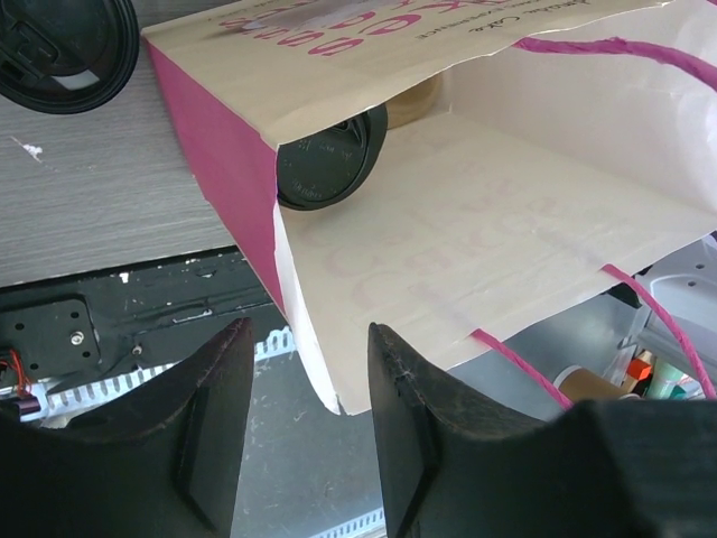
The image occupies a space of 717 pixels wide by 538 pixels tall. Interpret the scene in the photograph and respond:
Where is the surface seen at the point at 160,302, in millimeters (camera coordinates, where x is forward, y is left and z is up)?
(411, 174, -29)

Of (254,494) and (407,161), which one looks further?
(254,494)

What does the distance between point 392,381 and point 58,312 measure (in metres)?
0.365

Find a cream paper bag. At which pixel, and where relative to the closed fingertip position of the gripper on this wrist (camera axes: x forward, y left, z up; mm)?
[514,213], offset (128, -101, 50)

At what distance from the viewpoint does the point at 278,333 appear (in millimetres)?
484

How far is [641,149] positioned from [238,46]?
211mm

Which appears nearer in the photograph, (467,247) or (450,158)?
(467,247)

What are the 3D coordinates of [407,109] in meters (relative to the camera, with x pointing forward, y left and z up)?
(0.403, -0.039, 0.131)

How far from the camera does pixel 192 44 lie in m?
0.250

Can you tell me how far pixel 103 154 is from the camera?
0.340 meters

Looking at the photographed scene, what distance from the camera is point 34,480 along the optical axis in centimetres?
3.8

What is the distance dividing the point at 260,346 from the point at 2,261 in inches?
9.31

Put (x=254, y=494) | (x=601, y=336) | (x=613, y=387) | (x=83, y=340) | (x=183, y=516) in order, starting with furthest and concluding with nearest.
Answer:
(x=601, y=336) > (x=613, y=387) > (x=254, y=494) > (x=83, y=340) > (x=183, y=516)

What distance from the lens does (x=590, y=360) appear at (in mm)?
816

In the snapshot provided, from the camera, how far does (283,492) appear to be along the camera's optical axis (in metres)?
0.598

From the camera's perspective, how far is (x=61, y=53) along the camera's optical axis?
0.864 ft

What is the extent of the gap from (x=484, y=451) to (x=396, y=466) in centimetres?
5.3

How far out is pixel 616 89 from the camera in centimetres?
26.5
